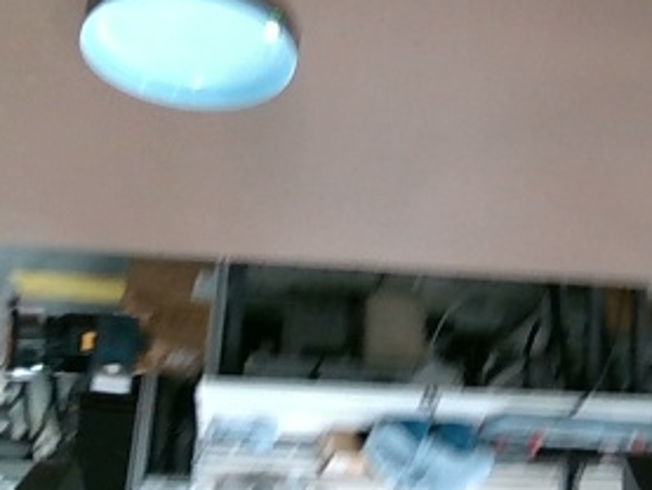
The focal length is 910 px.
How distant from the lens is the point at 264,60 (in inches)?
31.99

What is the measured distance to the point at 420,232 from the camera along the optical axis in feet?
3.980

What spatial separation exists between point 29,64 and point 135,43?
0.392 ft

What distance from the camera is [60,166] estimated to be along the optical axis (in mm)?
1068

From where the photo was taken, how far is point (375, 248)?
1.277 m

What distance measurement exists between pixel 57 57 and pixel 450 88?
366 millimetres

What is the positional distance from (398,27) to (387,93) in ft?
0.372

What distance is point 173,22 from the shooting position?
773 millimetres

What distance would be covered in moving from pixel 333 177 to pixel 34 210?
39.9cm

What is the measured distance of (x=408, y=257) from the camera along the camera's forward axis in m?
1.303

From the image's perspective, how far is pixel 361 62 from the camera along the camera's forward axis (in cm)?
82.6

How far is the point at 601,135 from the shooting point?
93.7 cm

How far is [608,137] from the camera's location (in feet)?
3.091

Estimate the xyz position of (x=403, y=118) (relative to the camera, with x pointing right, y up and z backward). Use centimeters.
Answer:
(8.0, 13.0, -92.4)

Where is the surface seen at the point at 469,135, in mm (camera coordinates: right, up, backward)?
(153, 116, -951)

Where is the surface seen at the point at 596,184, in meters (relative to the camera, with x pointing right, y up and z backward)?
(0.321, 0.071, -1.054)
